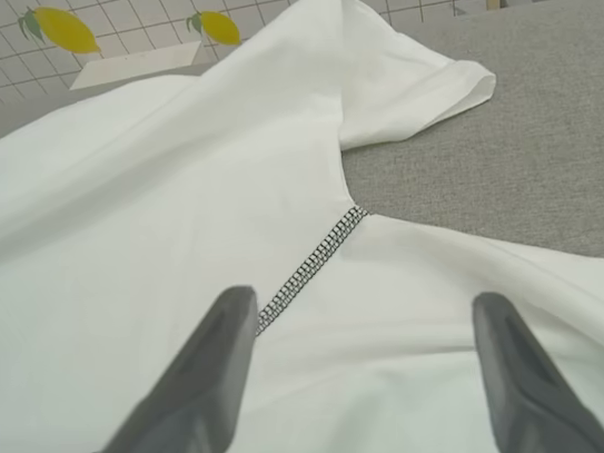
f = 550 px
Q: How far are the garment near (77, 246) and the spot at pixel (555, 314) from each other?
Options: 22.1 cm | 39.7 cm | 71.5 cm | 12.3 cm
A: 22.1 cm
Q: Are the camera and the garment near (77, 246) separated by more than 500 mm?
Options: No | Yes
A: No
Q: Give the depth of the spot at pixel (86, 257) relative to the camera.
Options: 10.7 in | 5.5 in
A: 10.7 in
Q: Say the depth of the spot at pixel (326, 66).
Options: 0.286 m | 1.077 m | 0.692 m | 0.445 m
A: 0.286 m
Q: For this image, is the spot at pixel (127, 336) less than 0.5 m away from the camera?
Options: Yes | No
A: Yes
